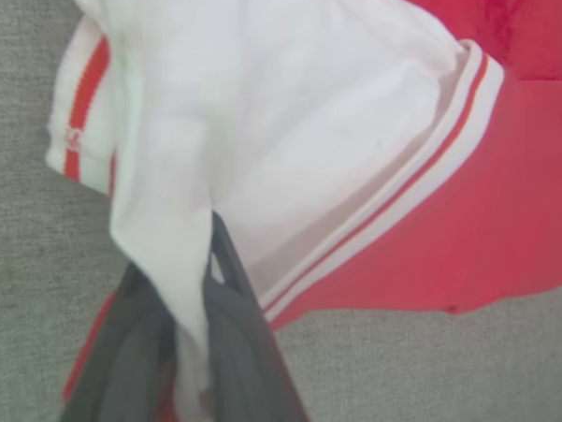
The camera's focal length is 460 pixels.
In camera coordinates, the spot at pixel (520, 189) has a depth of 208 mm.
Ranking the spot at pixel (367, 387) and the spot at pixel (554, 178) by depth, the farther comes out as the spot at pixel (554, 178).
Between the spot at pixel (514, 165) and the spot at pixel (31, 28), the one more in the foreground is the spot at pixel (31, 28).
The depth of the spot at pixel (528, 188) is 210 mm.
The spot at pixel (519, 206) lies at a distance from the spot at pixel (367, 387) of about 99 mm.
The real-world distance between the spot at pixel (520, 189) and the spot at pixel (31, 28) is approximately 197 mm.
